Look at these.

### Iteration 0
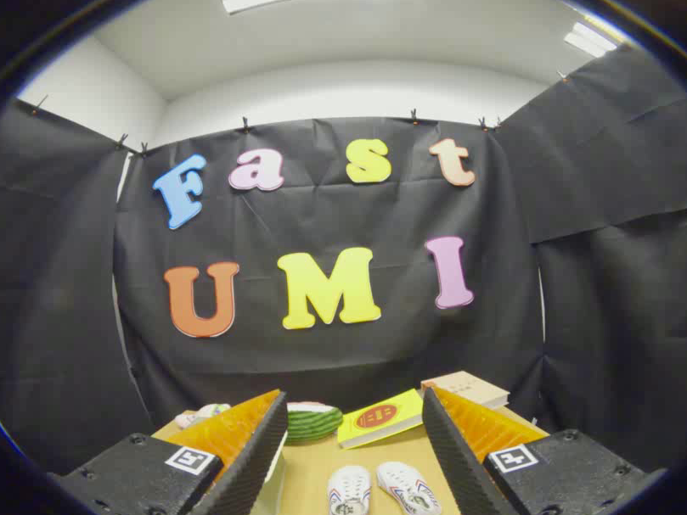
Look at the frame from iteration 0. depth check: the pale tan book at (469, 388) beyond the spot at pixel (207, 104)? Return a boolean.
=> False

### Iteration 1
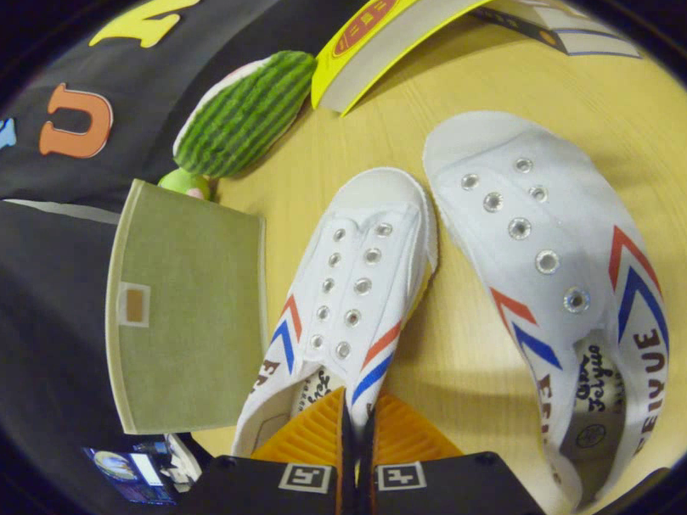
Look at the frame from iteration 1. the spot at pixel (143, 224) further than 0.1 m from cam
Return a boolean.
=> True
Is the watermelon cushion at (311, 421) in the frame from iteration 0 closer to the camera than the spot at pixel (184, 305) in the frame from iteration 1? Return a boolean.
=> False

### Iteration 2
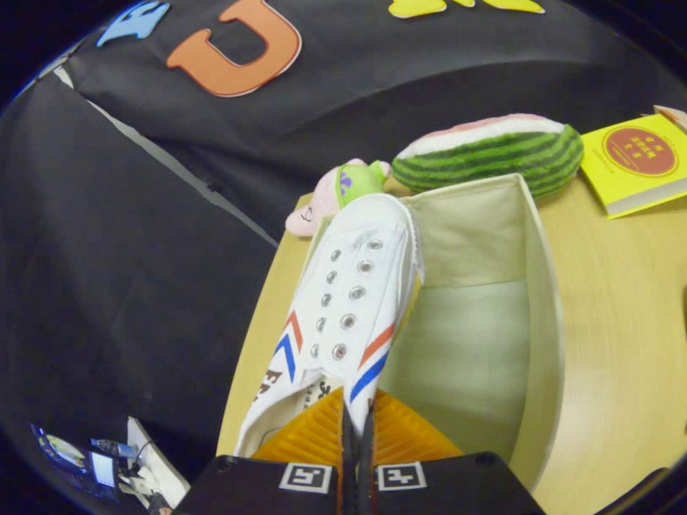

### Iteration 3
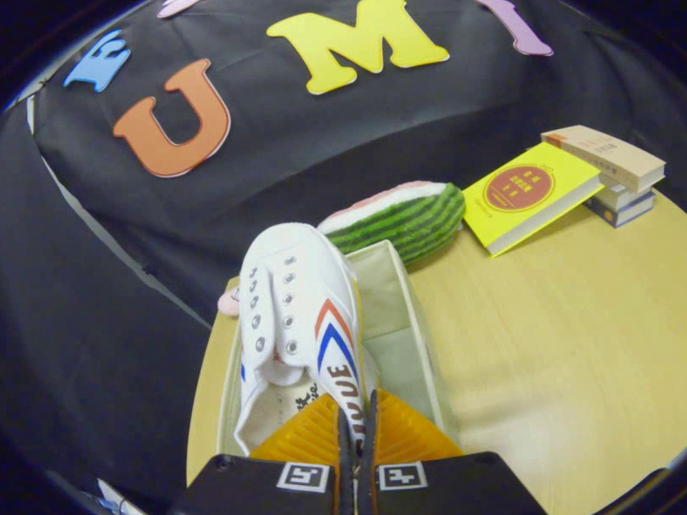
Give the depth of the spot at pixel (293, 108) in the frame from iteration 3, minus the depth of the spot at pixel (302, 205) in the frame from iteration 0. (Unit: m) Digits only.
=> -0.562
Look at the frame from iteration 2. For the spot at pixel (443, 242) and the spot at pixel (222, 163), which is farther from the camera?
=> spot at pixel (222, 163)
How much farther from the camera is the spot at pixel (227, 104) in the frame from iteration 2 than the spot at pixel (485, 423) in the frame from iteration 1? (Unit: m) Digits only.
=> 0.440
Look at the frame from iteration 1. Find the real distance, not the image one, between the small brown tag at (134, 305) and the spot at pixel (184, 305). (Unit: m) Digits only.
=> 0.051
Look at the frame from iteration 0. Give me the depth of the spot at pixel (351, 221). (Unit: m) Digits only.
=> 1.034
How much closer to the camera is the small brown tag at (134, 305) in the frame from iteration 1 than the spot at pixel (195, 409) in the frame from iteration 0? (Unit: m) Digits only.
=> 0.664
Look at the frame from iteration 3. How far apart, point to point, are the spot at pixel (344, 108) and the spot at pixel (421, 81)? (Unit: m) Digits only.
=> 0.182
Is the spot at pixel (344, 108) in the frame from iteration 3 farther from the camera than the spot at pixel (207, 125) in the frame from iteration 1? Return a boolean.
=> True
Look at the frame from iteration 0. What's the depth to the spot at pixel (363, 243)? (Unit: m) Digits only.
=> 1.022
